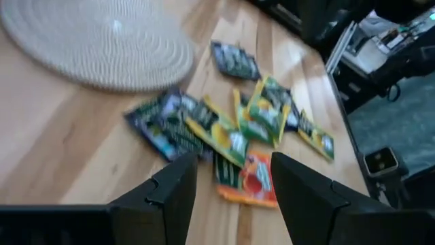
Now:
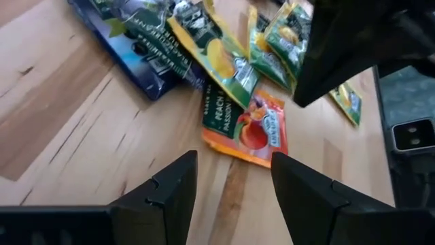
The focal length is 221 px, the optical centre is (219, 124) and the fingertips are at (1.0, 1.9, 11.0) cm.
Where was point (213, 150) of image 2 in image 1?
[226, 200]
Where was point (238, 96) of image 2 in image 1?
[236, 160]
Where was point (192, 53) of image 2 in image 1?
[202, 137]
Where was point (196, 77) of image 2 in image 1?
[207, 152]
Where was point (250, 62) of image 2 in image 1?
[240, 132]
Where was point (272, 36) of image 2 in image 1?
[253, 107]
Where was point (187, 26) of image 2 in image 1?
[197, 118]
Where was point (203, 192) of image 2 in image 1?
[224, 232]
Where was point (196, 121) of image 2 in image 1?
[212, 181]
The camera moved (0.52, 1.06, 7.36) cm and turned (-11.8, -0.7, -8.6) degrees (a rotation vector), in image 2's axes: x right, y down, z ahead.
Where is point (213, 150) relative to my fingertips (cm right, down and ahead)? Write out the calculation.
Same point in image 1: (226, 200)
Lens distortion: small
Corrected for the turn = (226, 200) rotated by (11.8, 0.7, 8.6) degrees = (221, 152)
Parallax in x = 221 - 213 = 8 px, too small to triangulate
Estimated depth ≈ 13.5 cm
Right of the camera = (x - centre x) * depth / focal length = (213 - 219) * 13.5 / 221 = -0.4 cm
Down from the camera = (y - centre y) * depth / focal length = (150 - 124) * 13.5 / 221 = 1.6 cm
From the fingertips = (right, down, depth) - fingertips = (-0.4, 1.6, 13.5) - (1.0, 1.9, 11.0) = (-1.4, -0.3, 2.5) cm
Would the fingertips close on that exact spot? no
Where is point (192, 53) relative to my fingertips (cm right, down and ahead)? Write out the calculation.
Same point in image 1: (202, 137)
Lens distortion: small
Corrected for the turn = (202, 137) rotated by (11.8, 0.7, 8.6) degrees = (206, 89)
Parallax in y = 89 - 53 = 36 px
Pixels from centre = 89 - 124 = -35 px
Depth = (focal length * move down - pixels from centre * move ahead) / parallax = (221 * 1.06 - (-35) * 7.36) / 36 = (234.26 - (-257.6)) / 36 = 491.86 / 36 = 13.7 cm
Right of the camera = (x - centre x) * depth / focal length = (192 - 219) * 13.7 / 221 = -1.7 cm
Down from the camera = (y - centre y) * depth / focal length = (53 - 124) * 13.7 / 221 = -4.4 cm
From the fingertips = (right, down, depth) - fingertips = (-1.7, -4.4, 13.7) - (1.0, 1.9, 11.0) = (-2.7, -6.3, 2.7) cm
Would the fingertips close on that exact spot? no
